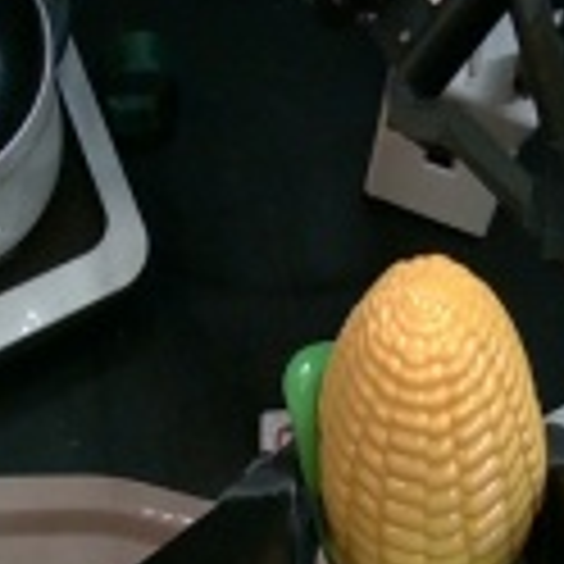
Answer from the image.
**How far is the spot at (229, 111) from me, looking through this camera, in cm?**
46 cm.

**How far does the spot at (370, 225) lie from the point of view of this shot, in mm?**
431 mm.

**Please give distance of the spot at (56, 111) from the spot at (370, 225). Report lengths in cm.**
18 cm.

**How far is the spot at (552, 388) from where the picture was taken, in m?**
0.39 m.

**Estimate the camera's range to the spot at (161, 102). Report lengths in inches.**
17 in.

